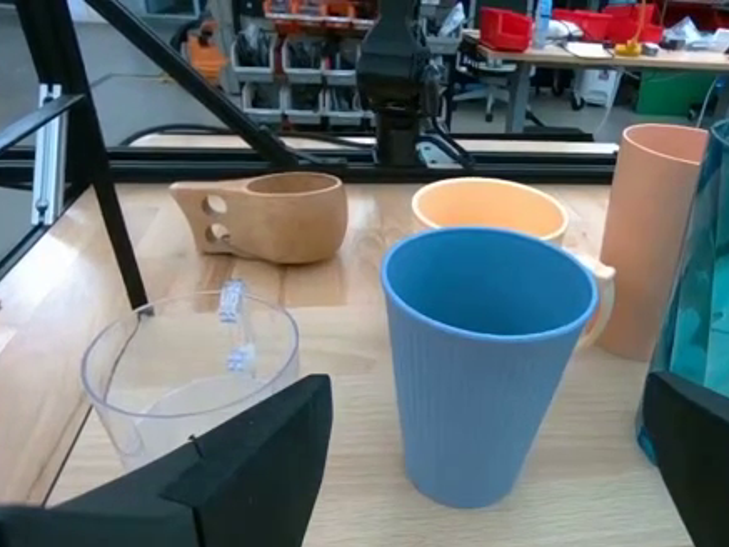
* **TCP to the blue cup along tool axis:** 6.5 centimetres
